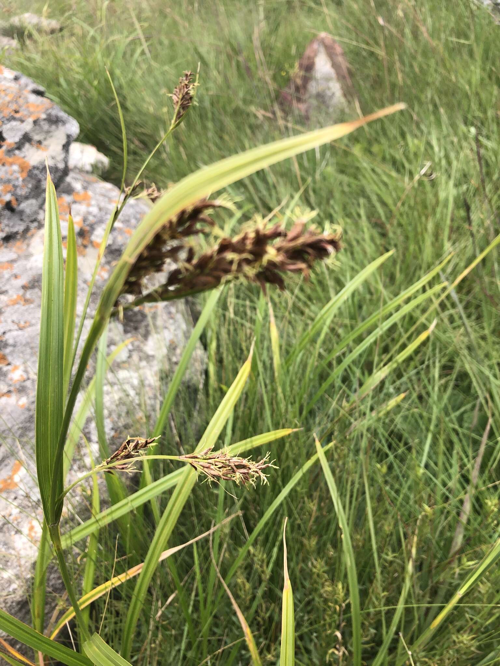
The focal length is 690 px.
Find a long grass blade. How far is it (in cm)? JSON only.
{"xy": [50, 359], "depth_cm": 40.8}
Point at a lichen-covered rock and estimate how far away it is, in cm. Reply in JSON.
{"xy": [320, 82], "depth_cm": 187.9}
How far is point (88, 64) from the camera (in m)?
1.773
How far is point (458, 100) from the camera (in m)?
1.436
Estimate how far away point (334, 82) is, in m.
1.848
